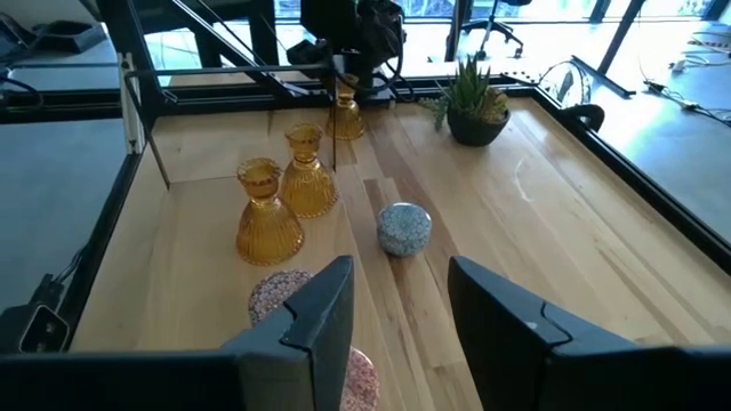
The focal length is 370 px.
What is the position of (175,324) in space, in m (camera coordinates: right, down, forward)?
(-0.168, 0.101, 0.311)

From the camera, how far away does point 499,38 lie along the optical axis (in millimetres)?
3588

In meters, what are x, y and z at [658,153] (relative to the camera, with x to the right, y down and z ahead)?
(1.785, -0.327, 2.282)

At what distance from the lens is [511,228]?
1.599 feet

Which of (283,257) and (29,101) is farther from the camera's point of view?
(29,101)

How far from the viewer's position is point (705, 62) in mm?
3444

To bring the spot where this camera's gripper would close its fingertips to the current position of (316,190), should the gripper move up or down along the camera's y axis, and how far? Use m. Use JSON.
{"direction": "up", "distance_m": 0.036}

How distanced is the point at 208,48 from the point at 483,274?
65.4 cm

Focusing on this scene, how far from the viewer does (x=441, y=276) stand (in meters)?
0.424

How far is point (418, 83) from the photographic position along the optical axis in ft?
2.468

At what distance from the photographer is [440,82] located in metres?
0.758

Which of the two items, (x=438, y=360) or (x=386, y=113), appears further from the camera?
(x=386, y=113)

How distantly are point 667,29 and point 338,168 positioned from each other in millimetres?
5223

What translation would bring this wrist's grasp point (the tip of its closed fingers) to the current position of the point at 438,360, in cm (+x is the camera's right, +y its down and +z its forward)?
(5.2, 12.9, 24.2)

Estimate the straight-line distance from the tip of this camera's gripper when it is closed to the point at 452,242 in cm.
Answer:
36.7

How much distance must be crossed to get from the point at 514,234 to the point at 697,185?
227.2 cm

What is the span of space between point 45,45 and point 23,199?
85.57 inches

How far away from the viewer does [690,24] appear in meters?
4.221

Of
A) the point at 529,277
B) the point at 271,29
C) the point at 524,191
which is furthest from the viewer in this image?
the point at 271,29

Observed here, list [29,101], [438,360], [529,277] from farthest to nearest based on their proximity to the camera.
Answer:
1. [29,101]
2. [529,277]
3. [438,360]

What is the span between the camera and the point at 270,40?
3.534 ft

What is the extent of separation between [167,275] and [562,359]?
1.213 feet

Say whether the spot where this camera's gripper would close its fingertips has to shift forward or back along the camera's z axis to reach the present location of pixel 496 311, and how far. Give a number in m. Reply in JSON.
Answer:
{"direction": "back", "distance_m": 0.035}

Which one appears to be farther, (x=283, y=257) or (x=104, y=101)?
(x=104, y=101)

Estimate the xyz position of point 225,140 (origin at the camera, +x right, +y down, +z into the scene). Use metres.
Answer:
(-0.238, -0.105, 0.595)

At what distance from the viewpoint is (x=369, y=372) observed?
0.254 m

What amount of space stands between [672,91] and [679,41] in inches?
55.32
